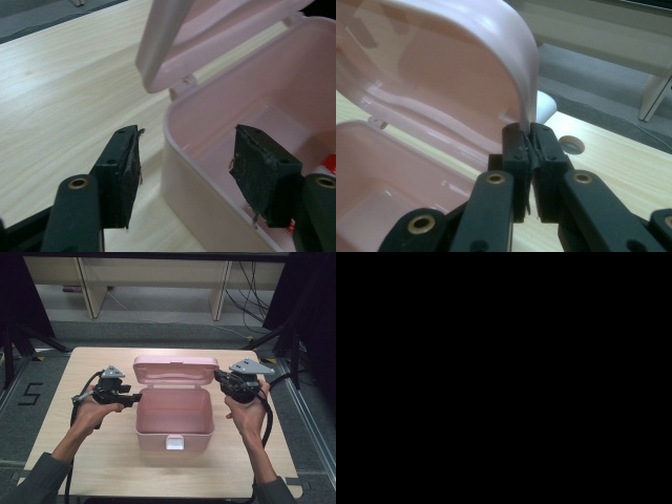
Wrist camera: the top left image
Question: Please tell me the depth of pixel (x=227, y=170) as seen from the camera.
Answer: 25.9 centimeters

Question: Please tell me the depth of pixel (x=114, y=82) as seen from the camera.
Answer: 32.5 centimeters

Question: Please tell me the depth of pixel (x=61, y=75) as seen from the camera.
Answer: 32.4 centimeters

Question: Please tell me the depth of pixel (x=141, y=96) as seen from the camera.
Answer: 31.4 centimeters

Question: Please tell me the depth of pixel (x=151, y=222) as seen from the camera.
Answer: 22.5 centimeters

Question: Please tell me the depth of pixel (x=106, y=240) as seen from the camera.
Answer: 21.2 centimeters

